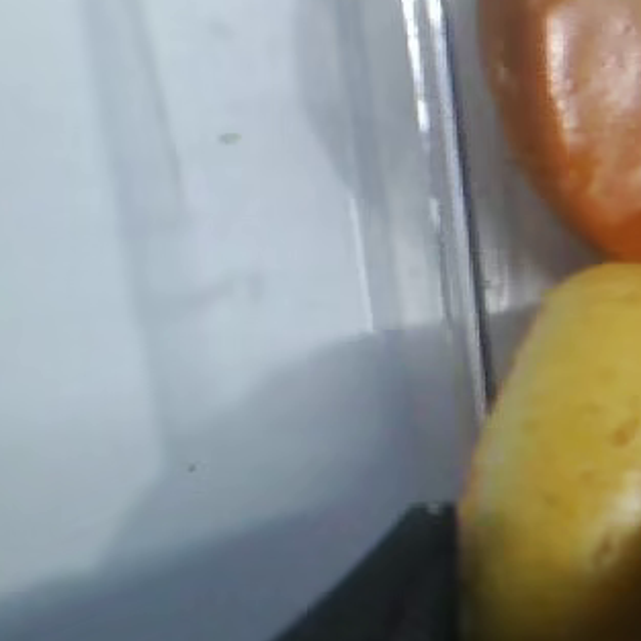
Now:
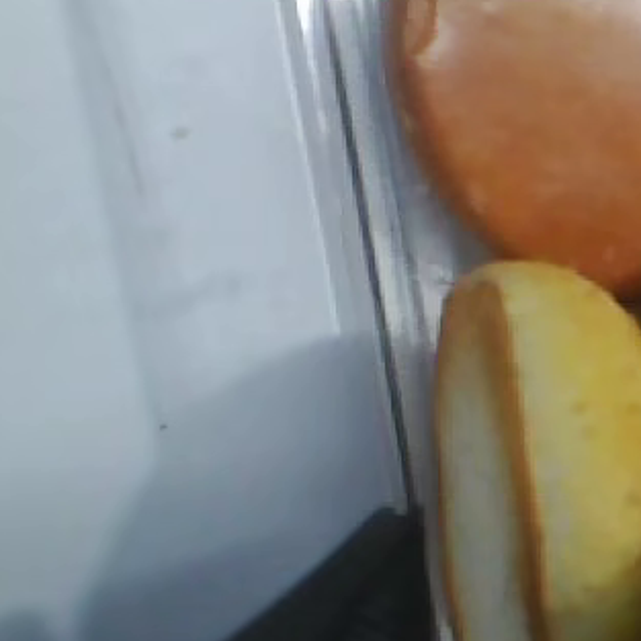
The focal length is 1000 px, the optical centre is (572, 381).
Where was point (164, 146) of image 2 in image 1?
[200, 110]
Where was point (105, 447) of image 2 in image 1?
[111, 453]
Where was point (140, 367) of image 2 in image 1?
[156, 363]
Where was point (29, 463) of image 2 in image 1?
[21, 470]
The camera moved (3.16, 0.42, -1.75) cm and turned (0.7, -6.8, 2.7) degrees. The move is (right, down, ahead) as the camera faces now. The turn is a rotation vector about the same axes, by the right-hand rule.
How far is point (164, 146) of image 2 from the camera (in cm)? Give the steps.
Match in image 1: (200, 110)
Lens distortion: small
With the camera's turn undone = (200, 110) rotated by (-0.7, 6.8, -2.7) degrees = (319, 147)
Disparity in x = 319 - 164 = 155 px
Pixels from centre = 319 - 572 = -253 px
Depth = (focal length * move right - pixels from centre * move ahead) / disparity = (1000 * 3.16 - (-253) * (-1.75)) / 155 = (3160 - 442.75) / 155 = 2717.25 / 155 = 17.5 cm
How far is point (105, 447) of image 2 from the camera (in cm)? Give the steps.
Match in image 1: (111, 453)
Lens distortion: small
With the camera's turn undone = (111, 453) rotated by (-0.7, 6.8, -2.7) degrees = (252, 480)
Disparity in x = 252 - 105 = 147 px
Pixels from centre = 252 - 572 = -320 px
Depth = (focal length * move right - pixels from centre * move ahead) / disparity = (1000 * 3.16 - (-320) * (-1.75)) / 147 = (3160 - 560) / 147 = 2600 / 147 = 17.7 cm
